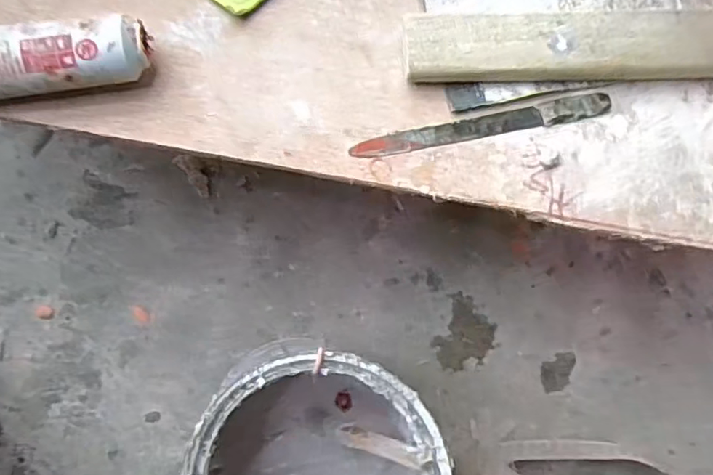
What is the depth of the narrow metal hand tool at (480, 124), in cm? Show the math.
Edge pixels: (349, 151), (610, 99)
True size across the view ~ 15.2 cm
Size in the image = sqrt((610 - 349)**2 + (151 - 99)**2) = 266 px
Focal length ~ 560 px
Distance = focal length * true size / size in the image = 560 * 15.2 / 266 = 32.0 cm
